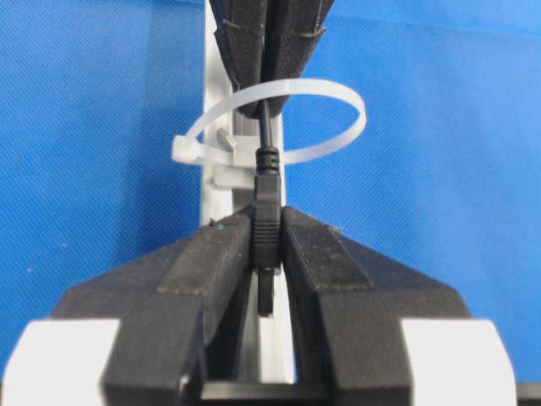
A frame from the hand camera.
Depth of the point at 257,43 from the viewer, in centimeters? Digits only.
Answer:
15.1
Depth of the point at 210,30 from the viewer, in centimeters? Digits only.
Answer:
20.9
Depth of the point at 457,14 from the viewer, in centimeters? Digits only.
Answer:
27.2
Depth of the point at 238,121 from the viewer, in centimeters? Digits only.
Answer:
19.9
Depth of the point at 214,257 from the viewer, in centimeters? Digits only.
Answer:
9.6
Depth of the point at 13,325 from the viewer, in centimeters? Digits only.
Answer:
18.0
